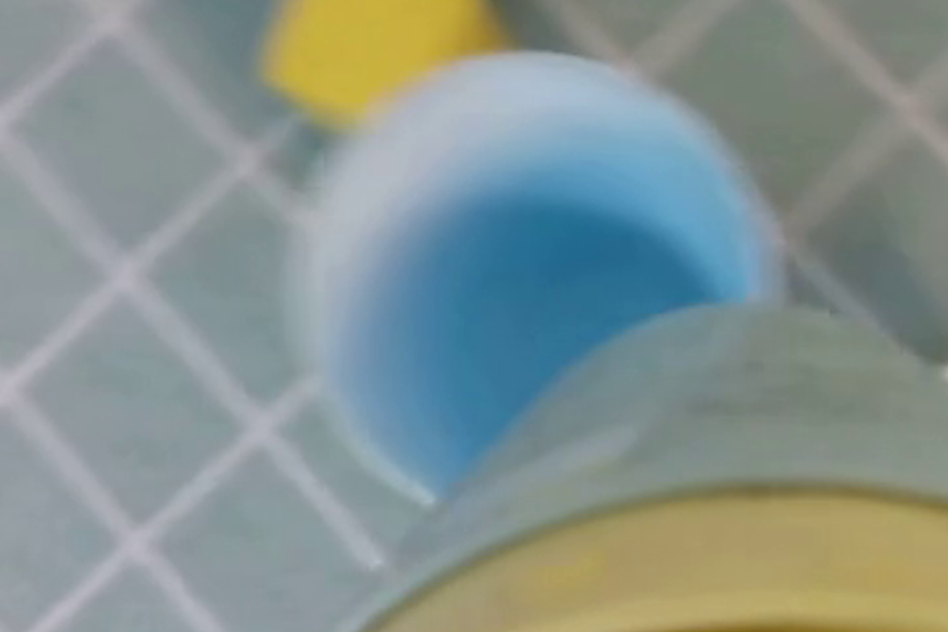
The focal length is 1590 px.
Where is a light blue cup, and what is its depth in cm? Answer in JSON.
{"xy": [533, 206], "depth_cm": 30.2}
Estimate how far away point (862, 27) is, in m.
0.35
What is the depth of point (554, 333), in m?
0.33
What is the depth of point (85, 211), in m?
0.37
